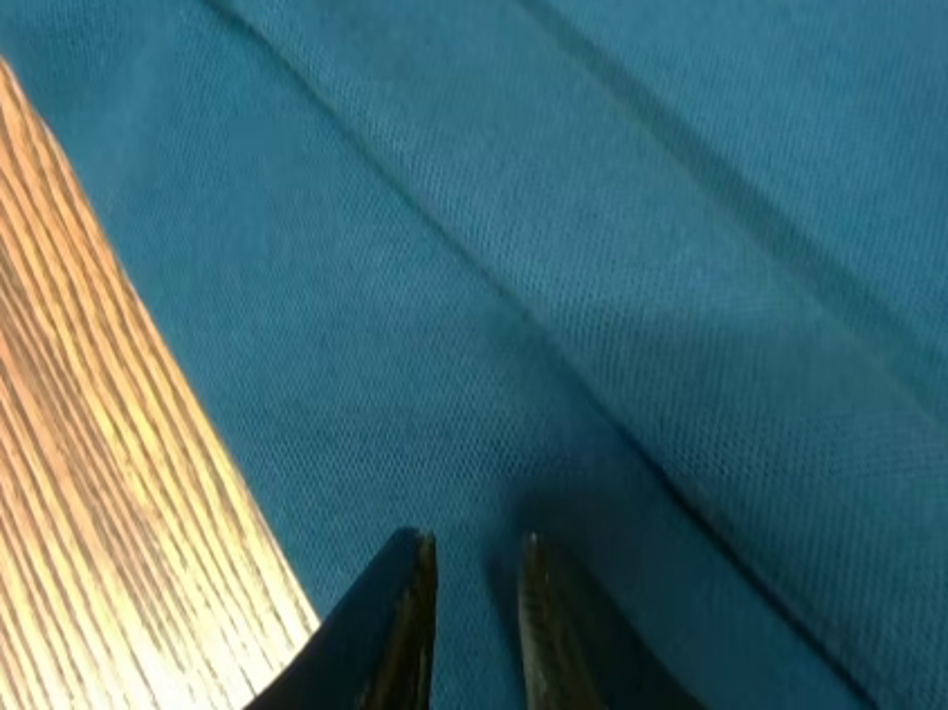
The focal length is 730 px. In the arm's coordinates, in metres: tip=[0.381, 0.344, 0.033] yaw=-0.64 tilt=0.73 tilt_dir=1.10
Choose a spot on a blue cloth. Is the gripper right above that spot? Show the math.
Blue cloth: at (648, 214)
Spot straight below the gripper: (496, 560)
Offset right in the picture ≈ 0.027 m
Offset up in the picture ≈ 0.058 m
Picture right, in the arm's axes = (cos(yaw), sin(yaw)) = (cos(-0.64), sin(-0.64)) = (0.802, -0.597)
Picture up, in the arm's axes = (-sin(yaw), cos(yaw)) = (0.597, 0.802)
Move = offset right × picture right + offset up × picture up = 0.027 × (0.802, -0.597) + 0.058 × (0.597, 0.802) = (0.056, 0.030) m
New position = tip + move = (0.381, 0.344) + (0.056, 0.030) = (0.437, 0.374) m
Distance to move = √(0.056² + 0.030²) = 0.064 m
Lined up (within 0.02 m)? 0.064 ≥ 0.02, so no
